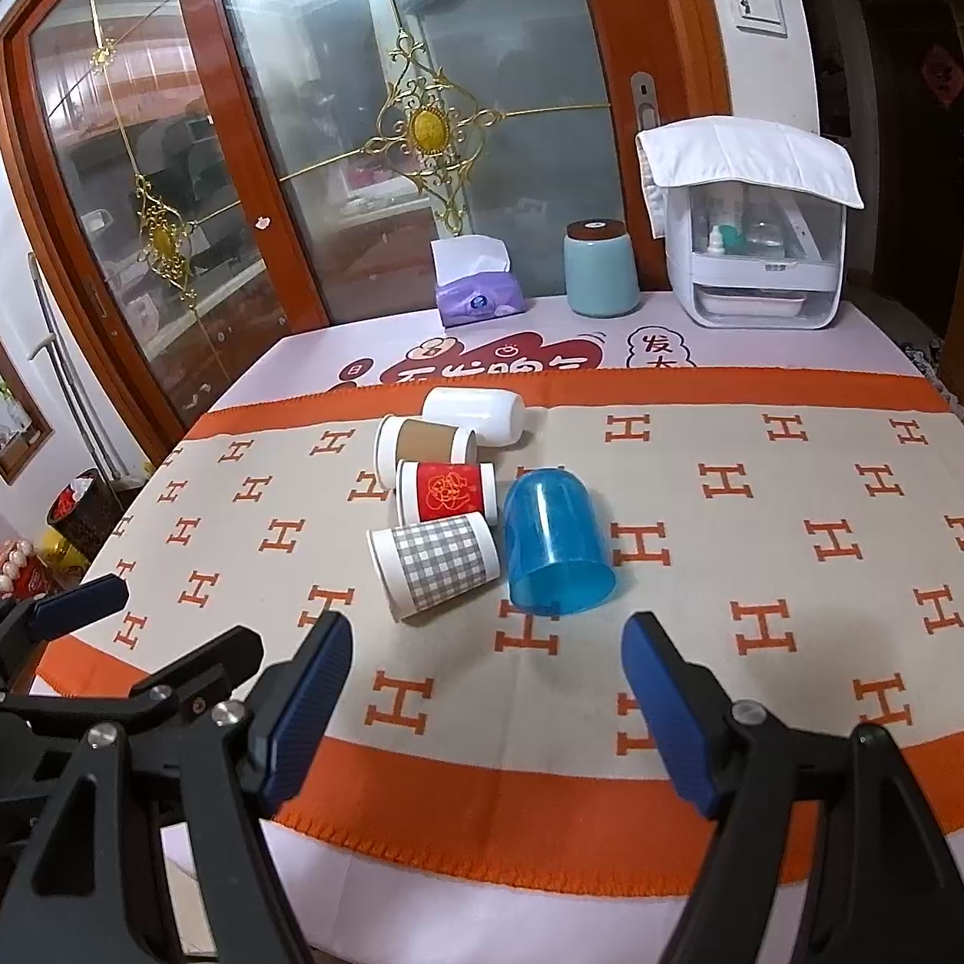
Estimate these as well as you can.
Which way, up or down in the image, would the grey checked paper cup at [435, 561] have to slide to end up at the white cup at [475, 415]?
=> Up.
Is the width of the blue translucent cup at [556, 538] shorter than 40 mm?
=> No.
